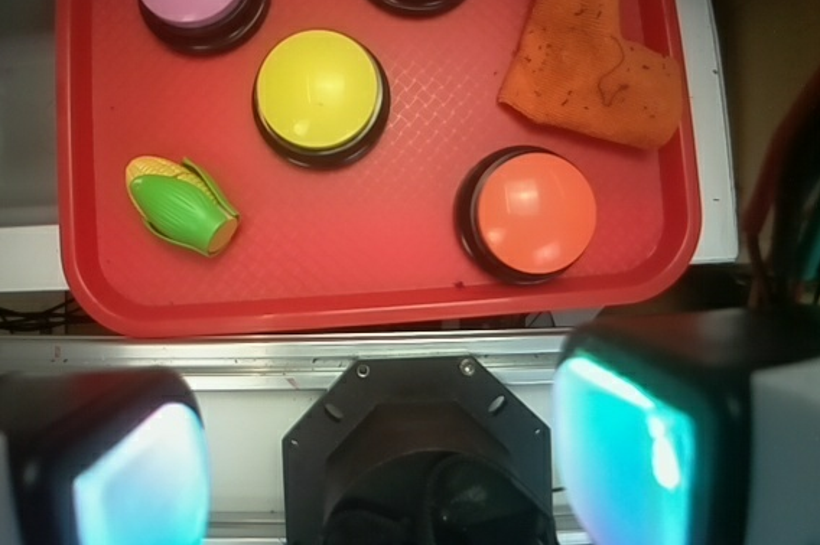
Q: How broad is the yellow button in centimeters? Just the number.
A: 7.2
